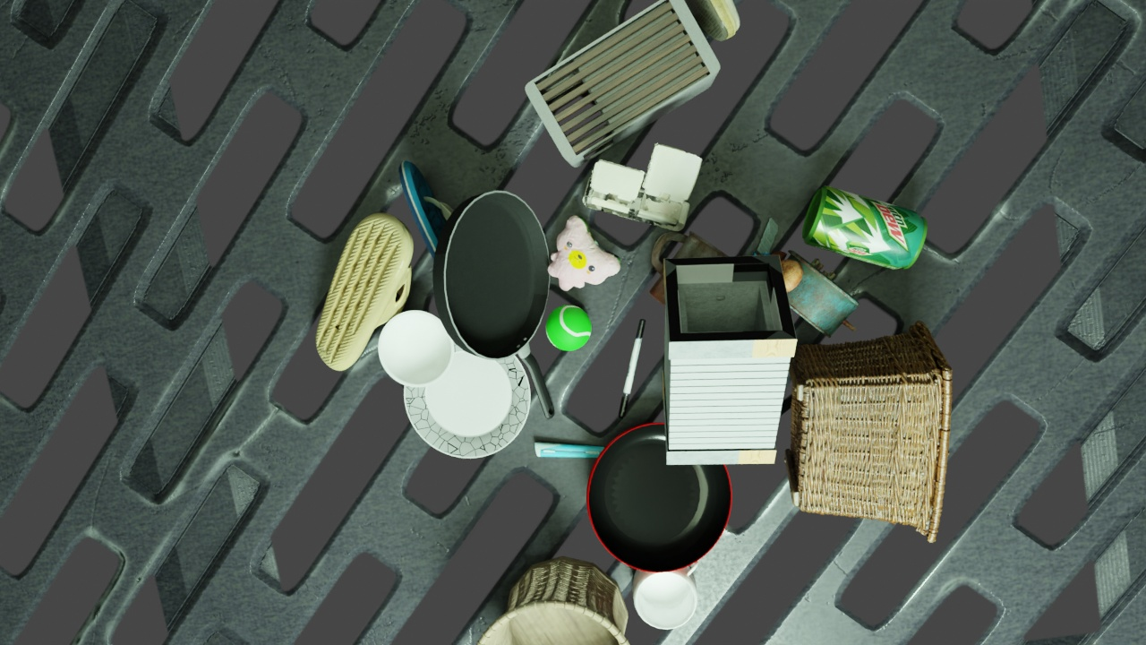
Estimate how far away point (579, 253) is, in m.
1.143
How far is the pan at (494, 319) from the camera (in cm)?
113.7
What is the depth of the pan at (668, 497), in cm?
118.3
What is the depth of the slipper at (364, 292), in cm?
118.8
